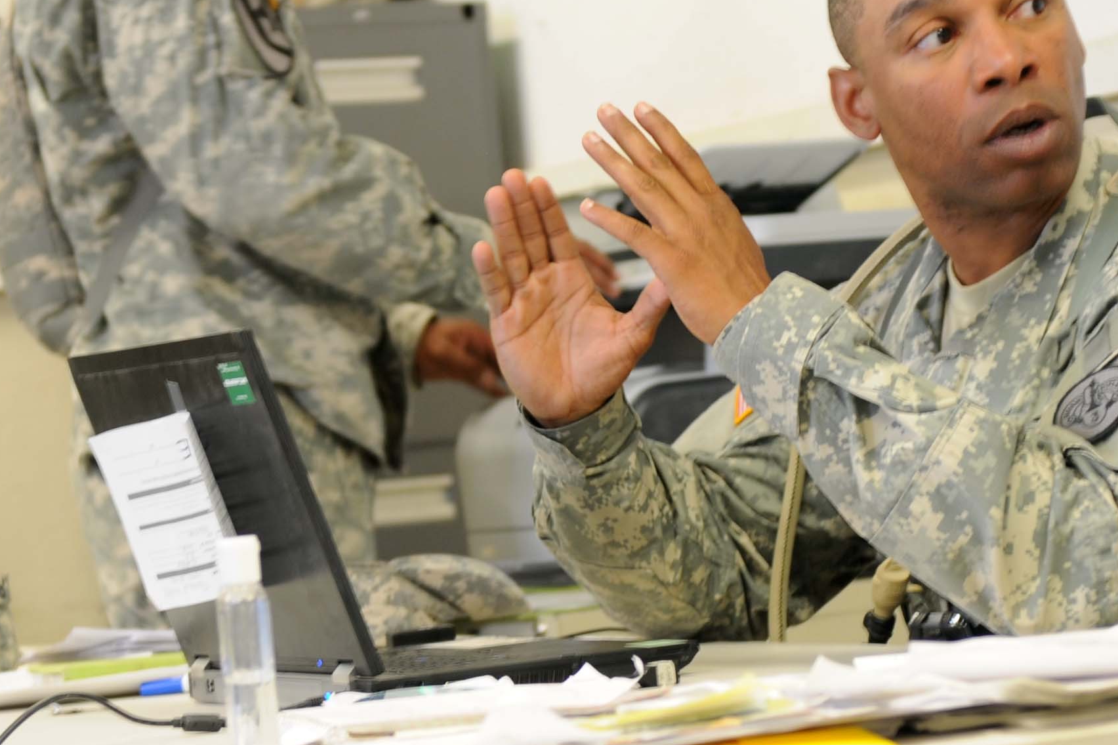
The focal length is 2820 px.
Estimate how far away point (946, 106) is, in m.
2.040
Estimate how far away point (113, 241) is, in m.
2.865
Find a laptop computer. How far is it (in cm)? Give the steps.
Location: (298, 534)
Opposite edges: (83, 355), (630, 674)
Apparent size = √((630 - 83)² + (674 - 355)²) = 633 px
True size ≈ 39.7 cm
Depth = focal length × true size / apparent size = 2820 × 39.7 / 633 = 176.9 cm
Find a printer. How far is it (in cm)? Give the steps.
Location: (676, 357)
Opposite edges: (467, 534), (862, 143)
Apparent size = √((862 - 467)² + (534 - 143)²) = 556 px
True size ≈ 57.0 cm
Depth = focal length × true size / apparent size = 2820 × 57.0 / 556 = 289.1 cm
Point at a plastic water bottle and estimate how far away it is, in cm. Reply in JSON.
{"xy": [248, 656], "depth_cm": 151.6}
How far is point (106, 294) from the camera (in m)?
2.857
